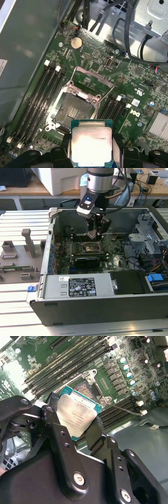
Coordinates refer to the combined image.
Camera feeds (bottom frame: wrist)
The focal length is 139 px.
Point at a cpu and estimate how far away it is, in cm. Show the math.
Position in the image: (78, 415)
Opposite edges: (59, 399), (90, 425)
Size in pixels = sqrt((90 - 59)**2 + (425 - 399)**2) = 40 px
Real size ~ 4.4 cm
Depth = focal length * real size / size in pixels = 139 * 4.4 / 40 = 15.3 cm
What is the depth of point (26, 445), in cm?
31.7
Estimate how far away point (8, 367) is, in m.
0.224
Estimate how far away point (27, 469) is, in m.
0.064
